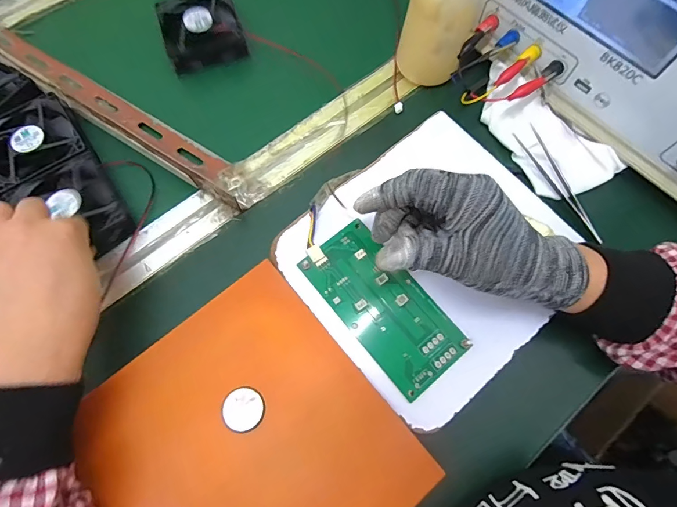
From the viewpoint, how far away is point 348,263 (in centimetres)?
31.2

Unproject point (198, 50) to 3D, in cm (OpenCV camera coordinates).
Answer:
(-14.1, -20.5, 38.8)

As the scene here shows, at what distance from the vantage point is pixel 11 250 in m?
0.237

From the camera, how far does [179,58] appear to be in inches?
15.36

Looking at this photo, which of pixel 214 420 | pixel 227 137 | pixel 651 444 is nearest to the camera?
pixel 214 420

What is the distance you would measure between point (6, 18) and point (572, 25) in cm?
56.9

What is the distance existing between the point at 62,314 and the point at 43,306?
0.036ft

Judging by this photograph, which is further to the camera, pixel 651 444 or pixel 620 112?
pixel 651 444

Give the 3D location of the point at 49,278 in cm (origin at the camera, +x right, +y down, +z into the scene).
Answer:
(-17.8, 1.6, 23.7)

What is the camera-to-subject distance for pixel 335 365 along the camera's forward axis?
28.8 cm

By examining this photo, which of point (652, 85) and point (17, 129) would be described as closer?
point (652, 85)

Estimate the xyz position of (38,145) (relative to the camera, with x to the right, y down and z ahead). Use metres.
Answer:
(-0.271, -0.097, 0.347)

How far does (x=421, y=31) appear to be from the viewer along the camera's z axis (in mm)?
342

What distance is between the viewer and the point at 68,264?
0.249 metres

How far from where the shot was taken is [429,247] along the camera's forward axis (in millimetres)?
255

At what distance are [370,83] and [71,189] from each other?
0.295m

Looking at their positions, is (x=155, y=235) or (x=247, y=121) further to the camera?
(x=247, y=121)

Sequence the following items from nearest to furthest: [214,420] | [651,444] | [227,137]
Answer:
[214,420]
[227,137]
[651,444]

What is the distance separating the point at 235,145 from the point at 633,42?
37.2 centimetres

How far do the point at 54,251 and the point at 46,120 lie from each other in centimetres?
18.8

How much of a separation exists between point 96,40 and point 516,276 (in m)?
0.529

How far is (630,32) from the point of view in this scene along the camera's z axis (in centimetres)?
28.8

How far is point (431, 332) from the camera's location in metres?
0.294
